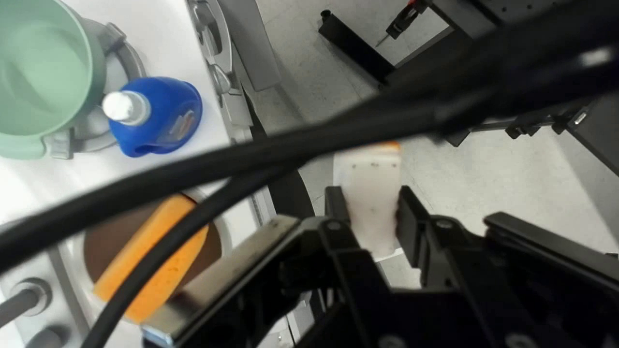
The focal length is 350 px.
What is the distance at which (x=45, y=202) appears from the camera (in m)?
0.362

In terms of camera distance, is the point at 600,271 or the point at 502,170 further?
the point at 502,170

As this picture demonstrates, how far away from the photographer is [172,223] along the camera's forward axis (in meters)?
0.337

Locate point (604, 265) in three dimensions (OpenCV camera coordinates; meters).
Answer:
(0.084, 0.026, 0.102)

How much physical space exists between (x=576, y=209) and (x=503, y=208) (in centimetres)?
27.2

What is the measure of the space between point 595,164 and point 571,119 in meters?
1.059

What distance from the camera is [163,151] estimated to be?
0.330m

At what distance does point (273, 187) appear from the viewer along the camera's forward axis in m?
0.805

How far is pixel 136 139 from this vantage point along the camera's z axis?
0.868 ft

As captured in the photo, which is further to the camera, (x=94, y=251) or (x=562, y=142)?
(x=562, y=142)

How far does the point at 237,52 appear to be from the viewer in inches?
23.27

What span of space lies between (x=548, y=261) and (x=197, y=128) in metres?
0.319

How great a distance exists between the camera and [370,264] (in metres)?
0.098

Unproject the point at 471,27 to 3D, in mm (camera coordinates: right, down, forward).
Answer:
(228, -205, 496)

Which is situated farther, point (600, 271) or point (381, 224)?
point (381, 224)

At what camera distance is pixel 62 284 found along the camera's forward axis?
1.180ft

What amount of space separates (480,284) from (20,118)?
1.191 ft
